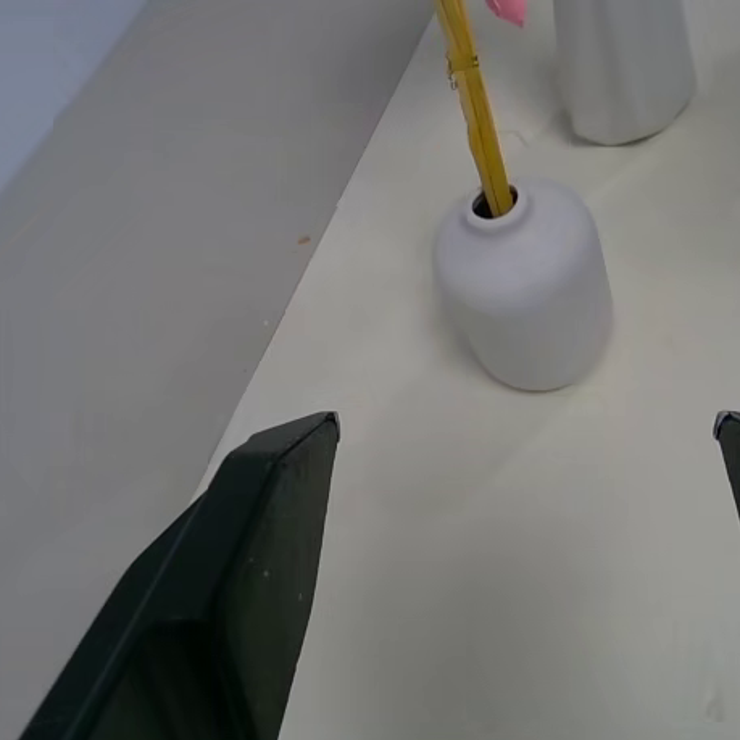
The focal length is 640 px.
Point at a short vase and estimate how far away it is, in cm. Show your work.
Location: (524, 284)
Edges: (441, 304), (605, 271)
Size in pixels = √((605 - 441)² + (304 - 271)²) = 167 px
Actual size ≈ 7.0 cm
Distance = focal length × actual size / size in pixels = 640 × 7.0 / 167 = 26.8 cm
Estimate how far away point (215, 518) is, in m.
0.068
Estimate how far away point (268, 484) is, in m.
0.072
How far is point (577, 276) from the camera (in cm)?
25.4
